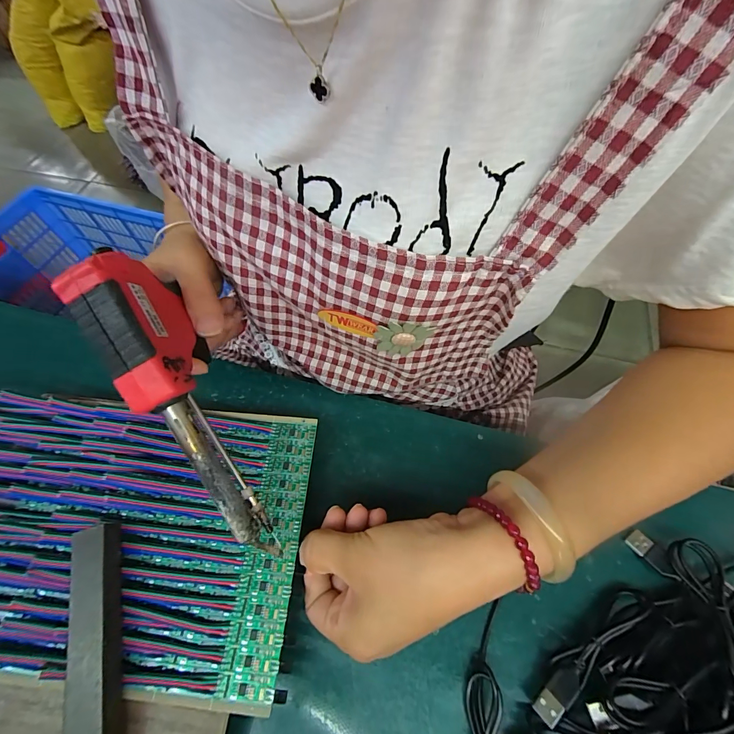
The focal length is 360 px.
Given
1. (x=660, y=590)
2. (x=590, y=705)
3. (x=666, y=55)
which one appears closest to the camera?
(x=666, y=55)

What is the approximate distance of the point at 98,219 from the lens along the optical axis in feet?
3.142

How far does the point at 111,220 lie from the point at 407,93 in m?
1.104

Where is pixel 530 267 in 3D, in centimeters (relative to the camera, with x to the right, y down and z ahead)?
(8.3, -5.1, 18.1)

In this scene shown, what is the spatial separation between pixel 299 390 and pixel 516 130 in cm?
23.5

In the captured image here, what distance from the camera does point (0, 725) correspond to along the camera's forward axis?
189mm

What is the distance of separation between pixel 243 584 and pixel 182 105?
0.281 m

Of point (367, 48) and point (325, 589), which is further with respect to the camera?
point (325, 589)

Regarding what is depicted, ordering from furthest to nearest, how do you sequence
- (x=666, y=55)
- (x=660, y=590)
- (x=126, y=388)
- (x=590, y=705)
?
(x=660, y=590), (x=590, y=705), (x=126, y=388), (x=666, y=55)

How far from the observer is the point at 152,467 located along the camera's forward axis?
24.5 centimetres

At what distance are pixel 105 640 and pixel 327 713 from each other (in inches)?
5.22

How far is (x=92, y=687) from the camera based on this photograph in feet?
0.590

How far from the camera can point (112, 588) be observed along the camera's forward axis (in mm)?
205

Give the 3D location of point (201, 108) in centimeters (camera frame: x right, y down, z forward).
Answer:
(-9.0, -14.0, 19.3)

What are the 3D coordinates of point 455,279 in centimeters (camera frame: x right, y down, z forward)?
(4.7, -4.6, 18.7)

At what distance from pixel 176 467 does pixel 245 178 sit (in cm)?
19.4

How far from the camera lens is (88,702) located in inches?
6.98

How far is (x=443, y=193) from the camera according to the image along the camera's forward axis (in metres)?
0.159

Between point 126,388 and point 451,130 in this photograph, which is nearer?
point 451,130

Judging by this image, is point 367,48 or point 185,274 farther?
point 185,274

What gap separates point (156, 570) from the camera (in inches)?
8.72

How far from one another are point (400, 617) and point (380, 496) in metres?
0.095

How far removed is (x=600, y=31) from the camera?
0.126 metres
